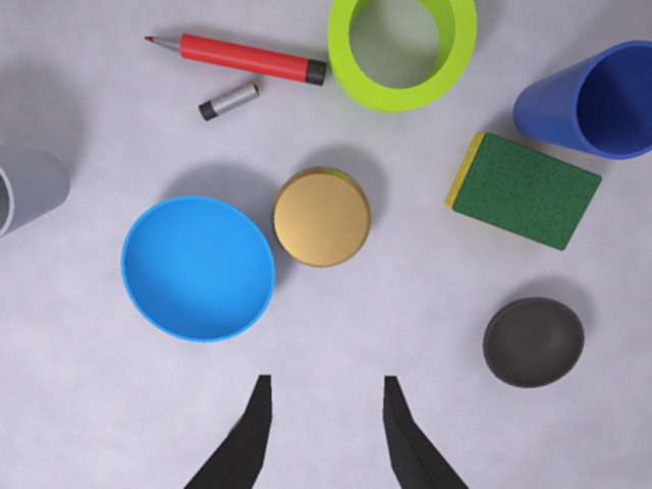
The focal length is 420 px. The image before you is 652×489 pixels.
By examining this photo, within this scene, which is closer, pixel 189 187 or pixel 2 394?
pixel 189 187

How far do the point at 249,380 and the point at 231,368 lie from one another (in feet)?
0.072

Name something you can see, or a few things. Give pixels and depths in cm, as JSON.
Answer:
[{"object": "bowl", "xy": [198, 269], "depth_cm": 39.6}, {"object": "battery", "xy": [228, 101], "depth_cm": 34.7}, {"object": "marker", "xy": [243, 57], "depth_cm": 33.4}, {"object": "cup", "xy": [600, 104], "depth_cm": 31.7}, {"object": "sponge", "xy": [522, 191], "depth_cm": 34.6}, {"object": "can", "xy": [321, 217], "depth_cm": 35.0}]

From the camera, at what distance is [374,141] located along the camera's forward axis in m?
0.368

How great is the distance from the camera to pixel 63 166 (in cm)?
37.7

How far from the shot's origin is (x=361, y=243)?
356 millimetres

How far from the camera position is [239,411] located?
0.440 m

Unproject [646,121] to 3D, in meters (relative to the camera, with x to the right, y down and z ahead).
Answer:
(0.208, -0.080, 0.274)

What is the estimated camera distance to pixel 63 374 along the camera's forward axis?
17.03 inches

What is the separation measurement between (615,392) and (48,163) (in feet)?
1.885

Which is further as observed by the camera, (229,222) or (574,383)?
(574,383)

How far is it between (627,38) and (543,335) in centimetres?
26.6

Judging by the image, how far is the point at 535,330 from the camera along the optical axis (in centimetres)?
40.7

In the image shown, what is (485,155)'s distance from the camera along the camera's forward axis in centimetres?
33.9

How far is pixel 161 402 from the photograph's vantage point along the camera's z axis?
43.9 cm

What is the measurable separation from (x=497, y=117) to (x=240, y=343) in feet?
1.037

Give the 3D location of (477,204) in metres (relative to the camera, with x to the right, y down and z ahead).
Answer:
(0.125, -0.033, 0.349)

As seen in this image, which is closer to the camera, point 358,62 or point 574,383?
point 358,62
